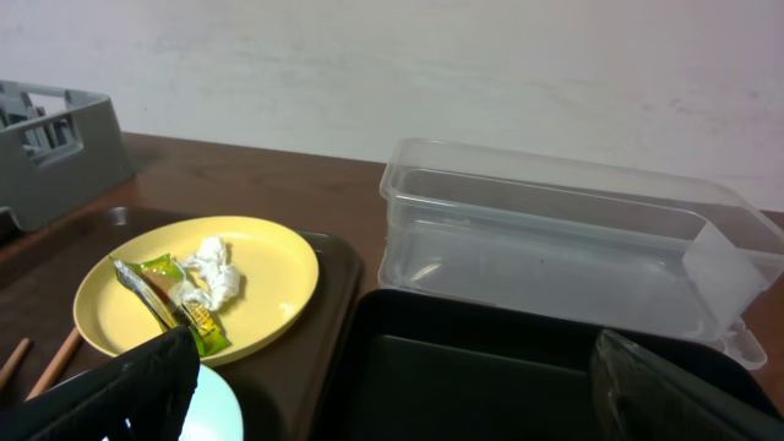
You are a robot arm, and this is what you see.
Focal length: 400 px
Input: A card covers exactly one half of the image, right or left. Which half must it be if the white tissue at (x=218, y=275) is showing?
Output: right
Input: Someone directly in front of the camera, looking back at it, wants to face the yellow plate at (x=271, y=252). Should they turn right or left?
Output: right
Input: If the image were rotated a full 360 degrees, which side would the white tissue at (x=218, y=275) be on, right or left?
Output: left
